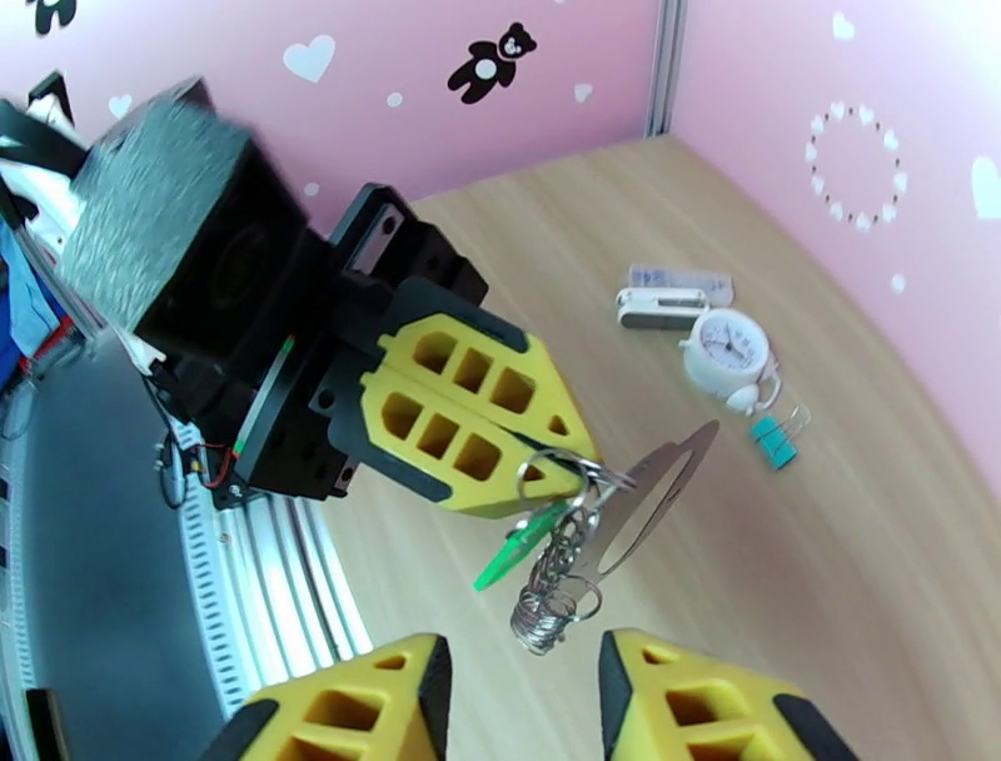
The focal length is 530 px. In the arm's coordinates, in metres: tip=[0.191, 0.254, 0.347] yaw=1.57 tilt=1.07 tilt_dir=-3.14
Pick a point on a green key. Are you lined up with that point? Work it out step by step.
Green key: pixel (526, 537)
Where the gripper would land, going straight down: (526, 694)
Error right in the image ≈ 0.000 m
Error up in the image ≈ 0.039 m
Image right, in the arm's axes = (cos(yaw), sin(yaw)) = (cos(1.57), sin(1.57)) = (0.001, 1.000)
Image up, in the arm's axes = (-sin(yaw), cos(yaw)) = (-1.000, 0.001)
Move = error right · image right + error up · image up = 0.000 · (0.001, 1.000) + 0.039 · (-1.000, 0.001) = (-0.039, 0.000) m
New position = tip + move = (0.191, 0.254) + (-0.039, 0.000) = (0.152, 0.254) m
Distance to move = √((-0.039)² + 0.000²) = 0.039 m
Lined up (within 0.02 m)? 0.039 ≥ 0.02, so no
